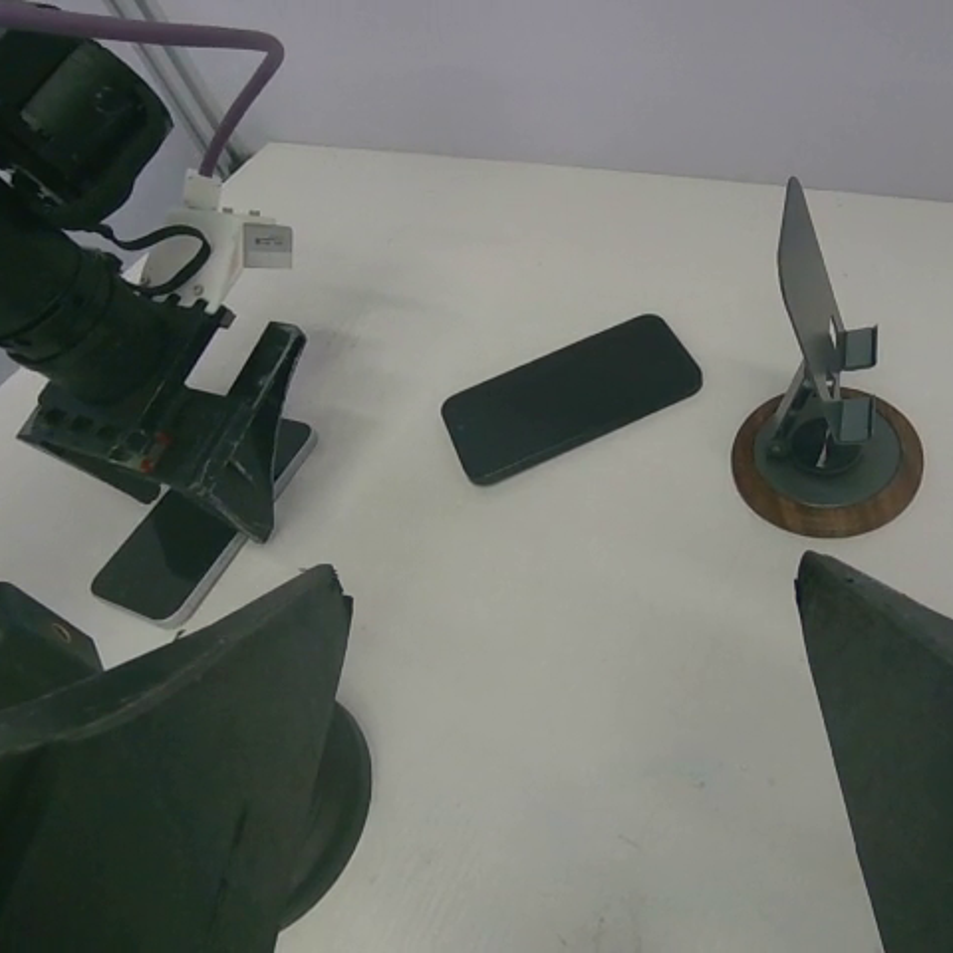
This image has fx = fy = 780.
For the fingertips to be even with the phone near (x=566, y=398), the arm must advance 25 centimeters.
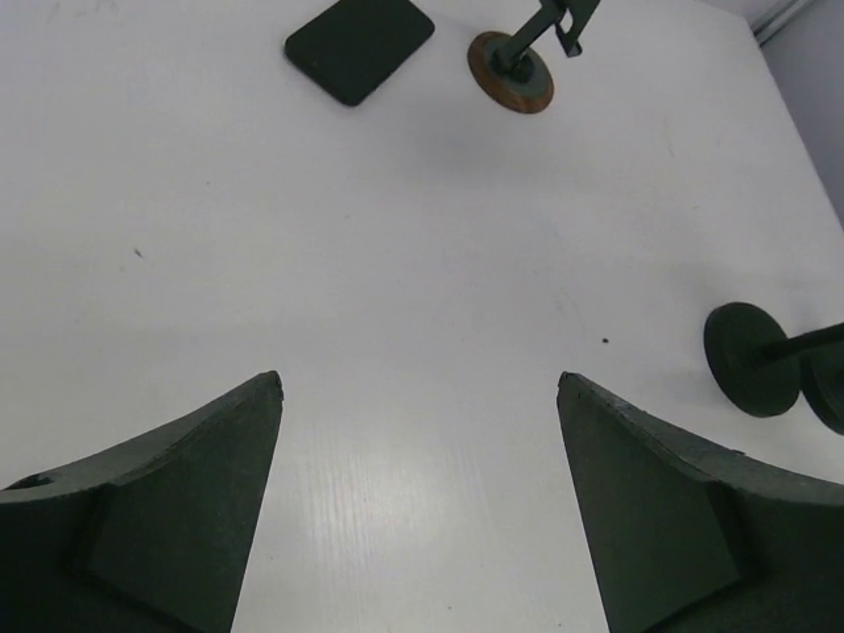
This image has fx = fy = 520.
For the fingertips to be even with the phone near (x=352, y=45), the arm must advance 36 centimeters.
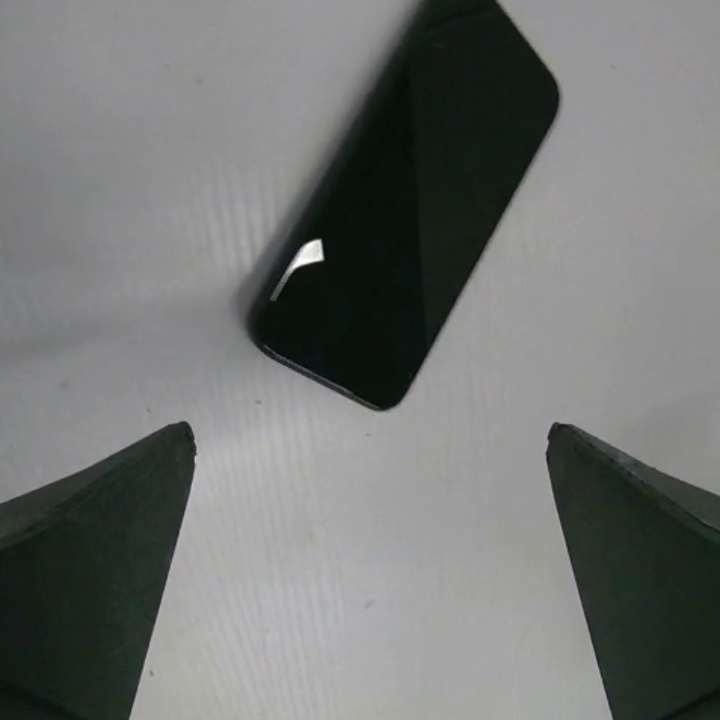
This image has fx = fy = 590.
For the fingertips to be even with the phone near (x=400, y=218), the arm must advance 9 centimeters.
